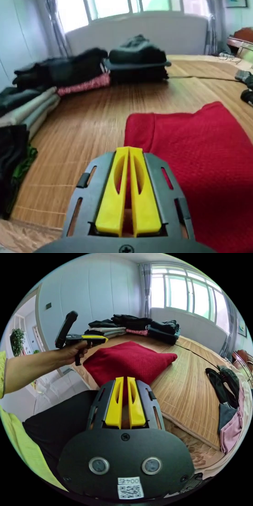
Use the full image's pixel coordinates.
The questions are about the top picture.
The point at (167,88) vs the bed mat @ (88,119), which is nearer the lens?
The bed mat @ (88,119), it seems.
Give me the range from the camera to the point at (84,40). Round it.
The depth is 234 cm.
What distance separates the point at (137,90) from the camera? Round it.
The point at (137,90) sits about 77 cm away.
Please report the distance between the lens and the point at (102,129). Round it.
The depth is 51 cm.
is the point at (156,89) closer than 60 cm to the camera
no
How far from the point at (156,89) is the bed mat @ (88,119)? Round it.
Roughly 43 cm in a straight line.
